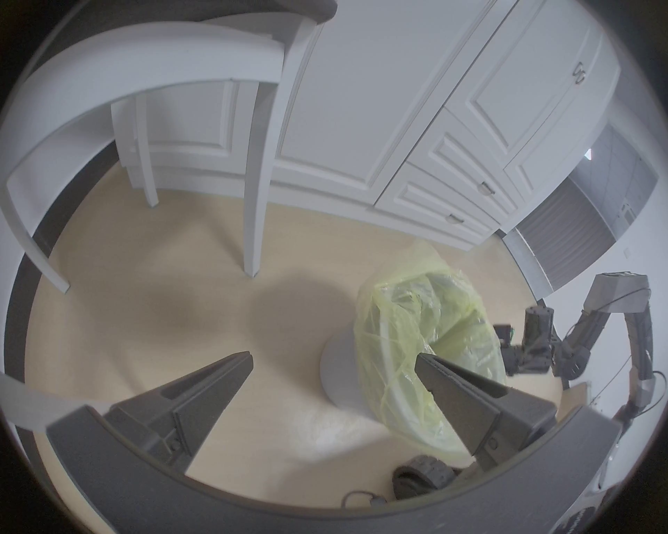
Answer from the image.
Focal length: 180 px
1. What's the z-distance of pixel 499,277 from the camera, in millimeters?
Looks like 1048 mm.
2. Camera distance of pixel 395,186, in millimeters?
About 522 mm from the camera.
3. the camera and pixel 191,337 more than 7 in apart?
yep
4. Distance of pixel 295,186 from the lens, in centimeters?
I'd say 49.0 cm.
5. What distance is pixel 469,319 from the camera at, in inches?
About 9.0 in from the camera.
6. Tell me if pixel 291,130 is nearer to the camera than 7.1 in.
nope
